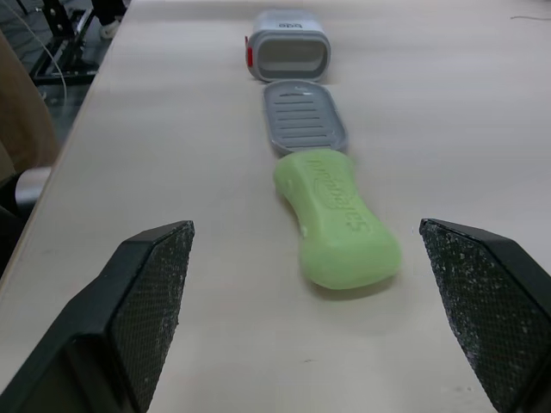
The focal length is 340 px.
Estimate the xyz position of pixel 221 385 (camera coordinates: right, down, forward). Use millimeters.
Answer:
(-17, 53, 98)

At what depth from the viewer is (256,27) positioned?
0.926ft

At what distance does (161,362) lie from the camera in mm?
75

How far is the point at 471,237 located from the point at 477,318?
19mm

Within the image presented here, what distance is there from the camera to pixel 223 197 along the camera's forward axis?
191mm

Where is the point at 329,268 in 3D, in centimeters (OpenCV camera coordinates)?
(2.2, 2.7, 14.5)

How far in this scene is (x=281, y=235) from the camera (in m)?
0.173

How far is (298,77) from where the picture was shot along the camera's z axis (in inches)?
11.52

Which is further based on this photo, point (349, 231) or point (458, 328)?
point (349, 231)

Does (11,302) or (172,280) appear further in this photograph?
(11,302)

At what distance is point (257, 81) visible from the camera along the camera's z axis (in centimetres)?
30.8

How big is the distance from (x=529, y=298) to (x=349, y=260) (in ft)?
0.284

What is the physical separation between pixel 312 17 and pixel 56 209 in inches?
10.00

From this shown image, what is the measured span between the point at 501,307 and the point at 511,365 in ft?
0.035

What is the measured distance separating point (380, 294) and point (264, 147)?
0.413 ft

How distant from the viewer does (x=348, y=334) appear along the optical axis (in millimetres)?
132

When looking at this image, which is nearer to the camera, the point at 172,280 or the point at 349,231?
the point at 172,280

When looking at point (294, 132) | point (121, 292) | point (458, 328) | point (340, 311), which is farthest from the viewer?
point (294, 132)

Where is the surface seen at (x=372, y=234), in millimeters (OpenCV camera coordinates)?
(43, 13, 154)

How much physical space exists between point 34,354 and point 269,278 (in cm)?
10.5

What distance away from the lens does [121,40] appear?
0.369 metres

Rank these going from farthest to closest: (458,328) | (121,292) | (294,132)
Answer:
(294,132) > (458,328) > (121,292)

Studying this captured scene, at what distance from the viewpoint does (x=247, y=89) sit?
296 mm
